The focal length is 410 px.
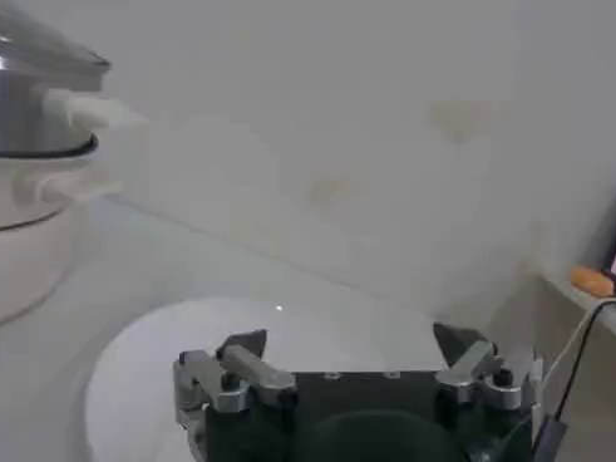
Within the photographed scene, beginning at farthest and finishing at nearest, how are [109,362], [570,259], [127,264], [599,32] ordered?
[570,259]
[599,32]
[127,264]
[109,362]

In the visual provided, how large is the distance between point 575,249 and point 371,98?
44.2 cm

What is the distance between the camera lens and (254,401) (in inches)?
4.90

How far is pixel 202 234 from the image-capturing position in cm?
67.4

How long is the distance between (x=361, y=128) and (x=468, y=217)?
233 millimetres

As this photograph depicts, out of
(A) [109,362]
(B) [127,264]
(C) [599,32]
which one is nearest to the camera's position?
(A) [109,362]

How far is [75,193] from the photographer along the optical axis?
1.023 ft

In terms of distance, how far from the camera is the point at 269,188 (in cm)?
66.2

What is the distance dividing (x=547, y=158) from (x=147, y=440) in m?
0.675

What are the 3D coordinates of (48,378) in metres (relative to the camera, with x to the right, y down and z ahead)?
(-0.196, 0.111, 0.316)

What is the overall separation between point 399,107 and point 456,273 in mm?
296

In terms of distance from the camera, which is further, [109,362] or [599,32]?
[599,32]

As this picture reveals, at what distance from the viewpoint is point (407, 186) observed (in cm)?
65.9

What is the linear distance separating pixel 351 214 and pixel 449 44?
0.297 meters

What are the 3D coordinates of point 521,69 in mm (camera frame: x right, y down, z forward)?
(331, -250, 614)

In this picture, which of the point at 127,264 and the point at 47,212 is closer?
the point at 47,212

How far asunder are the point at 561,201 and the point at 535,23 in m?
0.285

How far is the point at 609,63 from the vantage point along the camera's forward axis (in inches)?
24.04

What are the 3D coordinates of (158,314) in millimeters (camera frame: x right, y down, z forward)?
(-138, 77, 387)

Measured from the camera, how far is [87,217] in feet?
1.939

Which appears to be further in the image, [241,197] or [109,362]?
[241,197]

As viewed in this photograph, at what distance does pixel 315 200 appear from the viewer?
2.183ft

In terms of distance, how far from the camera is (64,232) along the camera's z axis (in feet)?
1.277
